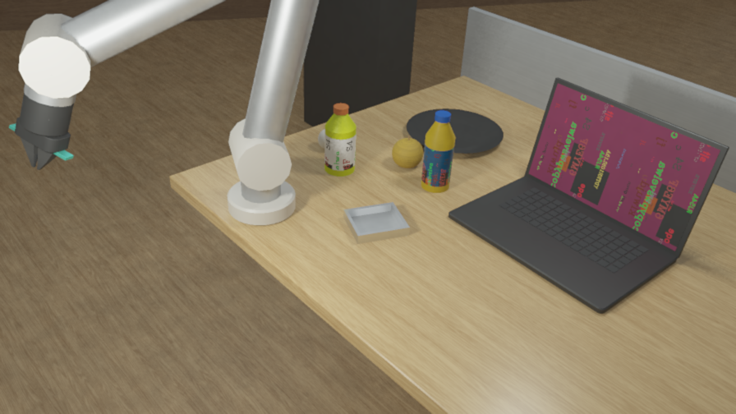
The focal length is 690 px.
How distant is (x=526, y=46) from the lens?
5.703 feet

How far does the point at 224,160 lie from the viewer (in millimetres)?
1484

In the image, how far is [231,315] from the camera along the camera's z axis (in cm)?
196.7

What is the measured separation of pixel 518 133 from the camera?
165.1cm

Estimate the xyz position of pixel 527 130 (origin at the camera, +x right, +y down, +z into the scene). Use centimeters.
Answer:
(38.6, -18.5, 166.7)

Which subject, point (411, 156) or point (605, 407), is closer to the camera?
point (605, 407)

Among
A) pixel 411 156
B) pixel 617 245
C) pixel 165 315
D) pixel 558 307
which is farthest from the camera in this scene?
pixel 165 315

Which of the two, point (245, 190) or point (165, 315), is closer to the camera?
point (245, 190)

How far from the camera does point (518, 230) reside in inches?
50.85

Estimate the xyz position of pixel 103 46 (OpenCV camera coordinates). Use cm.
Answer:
(-40.4, -24.5, 105.6)

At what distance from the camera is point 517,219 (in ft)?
4.334

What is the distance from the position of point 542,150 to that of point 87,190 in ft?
5.646

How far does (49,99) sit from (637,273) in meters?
1.009

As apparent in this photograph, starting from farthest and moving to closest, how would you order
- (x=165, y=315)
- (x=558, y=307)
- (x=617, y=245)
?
(x=165, y=315) → (x=617, y=245) → (x=558, y=307)

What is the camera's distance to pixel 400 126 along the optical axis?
5.434ft

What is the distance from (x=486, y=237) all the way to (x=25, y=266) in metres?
1.520

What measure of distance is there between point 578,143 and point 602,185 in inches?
3.72

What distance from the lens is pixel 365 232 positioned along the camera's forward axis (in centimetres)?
125.3

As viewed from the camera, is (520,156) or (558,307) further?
(520,156)

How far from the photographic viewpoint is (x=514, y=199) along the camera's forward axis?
138.0cm

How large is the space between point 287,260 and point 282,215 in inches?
4.68

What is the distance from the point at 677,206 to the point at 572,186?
0.690ft

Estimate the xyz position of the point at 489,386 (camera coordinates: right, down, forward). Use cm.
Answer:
(17.4, 25.6, 98.5)
